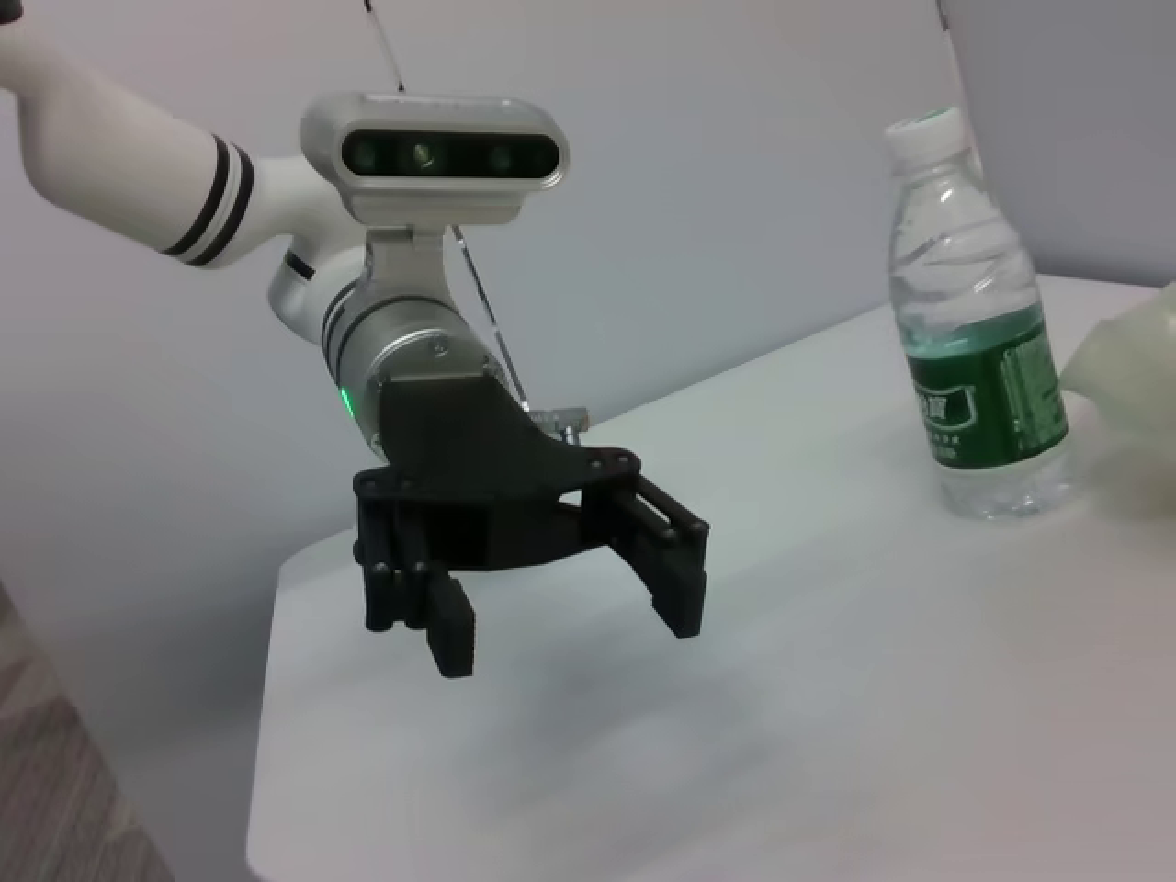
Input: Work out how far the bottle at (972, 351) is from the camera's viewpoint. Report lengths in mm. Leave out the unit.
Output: 466
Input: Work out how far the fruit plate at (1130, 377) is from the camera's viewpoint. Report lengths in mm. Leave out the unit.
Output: 495
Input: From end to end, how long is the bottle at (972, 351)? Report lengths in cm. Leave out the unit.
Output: 18
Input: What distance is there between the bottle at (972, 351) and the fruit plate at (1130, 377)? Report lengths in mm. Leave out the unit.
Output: 84
